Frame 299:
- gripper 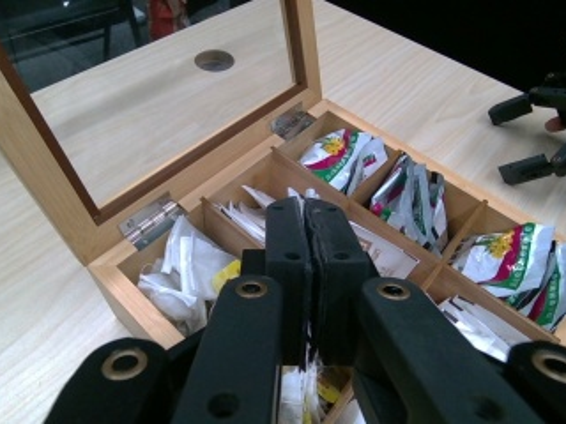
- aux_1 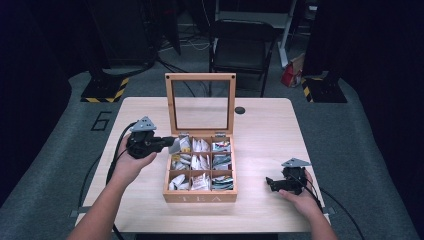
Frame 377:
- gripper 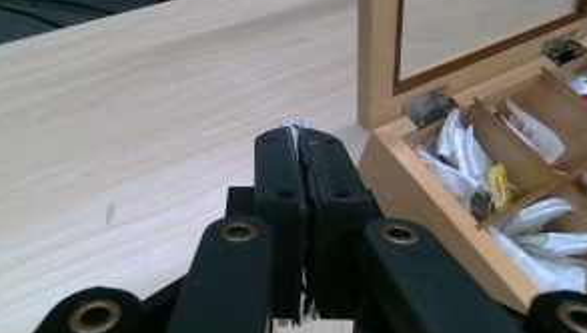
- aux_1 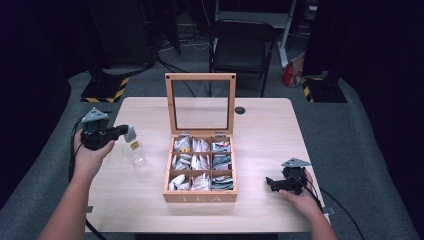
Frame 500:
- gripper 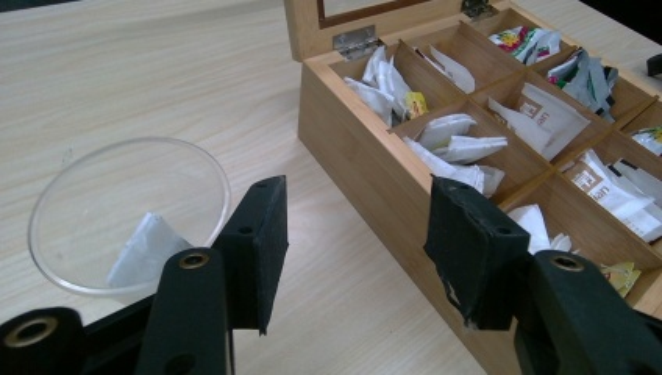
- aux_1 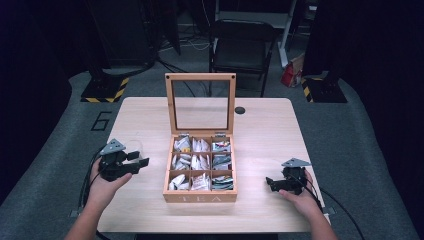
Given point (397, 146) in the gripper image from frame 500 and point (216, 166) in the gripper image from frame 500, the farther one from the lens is point (397, 146) in the gripper image from frame 500.
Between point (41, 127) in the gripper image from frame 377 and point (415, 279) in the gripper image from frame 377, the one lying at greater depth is point (41, 127) in the gripper image from frame 377.
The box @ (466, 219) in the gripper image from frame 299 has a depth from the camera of 28.7 centimeters.
